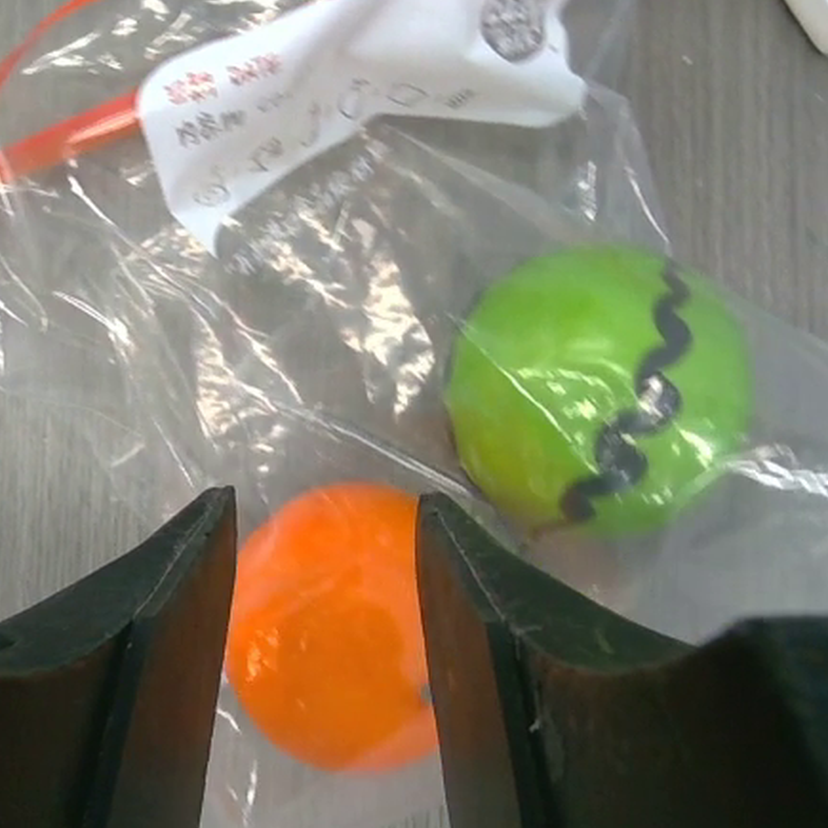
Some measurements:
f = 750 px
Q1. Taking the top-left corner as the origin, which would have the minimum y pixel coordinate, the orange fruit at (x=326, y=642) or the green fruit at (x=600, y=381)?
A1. the green fruit

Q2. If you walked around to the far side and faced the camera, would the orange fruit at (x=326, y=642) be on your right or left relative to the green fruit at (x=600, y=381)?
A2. right

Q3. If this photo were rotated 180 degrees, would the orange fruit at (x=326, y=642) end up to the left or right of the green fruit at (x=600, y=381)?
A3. right

